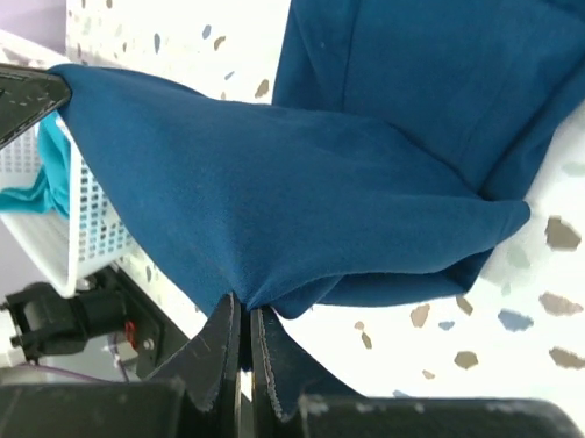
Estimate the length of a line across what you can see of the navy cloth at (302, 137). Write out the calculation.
Physical size ≈ 24.2 cm
Edge pixels: (88, 165), (580, 101)
Size in pixels = √((580 − 88)² + (165 − 101)²) = 496 px
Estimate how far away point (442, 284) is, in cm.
26.7
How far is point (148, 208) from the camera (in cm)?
18.7
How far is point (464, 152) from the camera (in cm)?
25.7
